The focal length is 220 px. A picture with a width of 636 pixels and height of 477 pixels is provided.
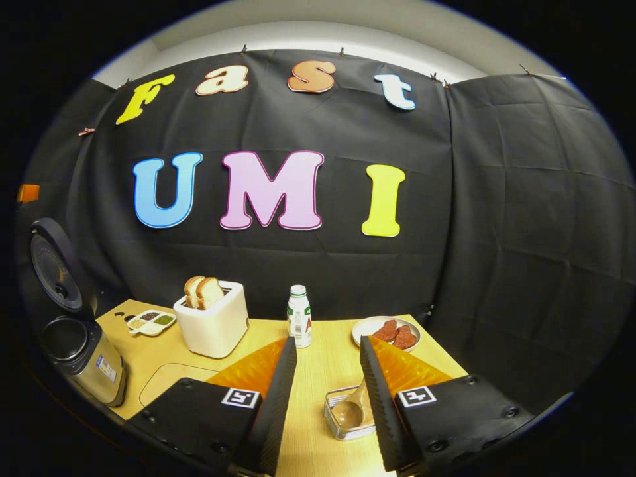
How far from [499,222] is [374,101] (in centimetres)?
81.9

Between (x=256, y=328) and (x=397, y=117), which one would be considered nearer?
(x=256, y=328)

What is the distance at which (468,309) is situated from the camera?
2.383 ft

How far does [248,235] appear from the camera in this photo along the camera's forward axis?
2.385 feet

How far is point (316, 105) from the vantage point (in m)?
0.72

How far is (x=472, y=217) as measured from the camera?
2.572 ft

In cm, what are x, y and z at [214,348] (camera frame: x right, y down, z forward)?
(-25.6, 30.0, 40.9)

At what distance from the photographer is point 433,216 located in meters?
0.85

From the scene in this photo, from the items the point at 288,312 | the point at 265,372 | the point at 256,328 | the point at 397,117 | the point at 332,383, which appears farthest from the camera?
the point at 397,117

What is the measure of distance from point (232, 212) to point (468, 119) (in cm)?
125.3

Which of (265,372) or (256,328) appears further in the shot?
(256,328)

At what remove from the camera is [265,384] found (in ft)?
0.26

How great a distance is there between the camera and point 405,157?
0.80 m

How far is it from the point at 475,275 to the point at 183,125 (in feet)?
4.73

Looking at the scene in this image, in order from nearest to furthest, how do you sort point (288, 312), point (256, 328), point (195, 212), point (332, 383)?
point (332, 383), point (288, 312), point (256, 328), point (195, 212)

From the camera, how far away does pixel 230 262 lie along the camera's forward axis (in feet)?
2.37

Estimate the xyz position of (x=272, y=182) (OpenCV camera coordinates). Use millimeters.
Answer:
(-162, -225, 723)

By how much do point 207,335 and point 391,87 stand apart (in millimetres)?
1323

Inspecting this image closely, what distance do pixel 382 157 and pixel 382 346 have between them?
2.747ft

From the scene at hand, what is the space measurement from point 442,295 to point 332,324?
0.58 m

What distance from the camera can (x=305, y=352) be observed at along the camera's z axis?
49.2 cm

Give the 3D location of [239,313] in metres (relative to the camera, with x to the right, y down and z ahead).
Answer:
(-0.226, 0.240, 0.544)

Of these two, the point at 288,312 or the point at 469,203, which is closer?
the point at 288,312
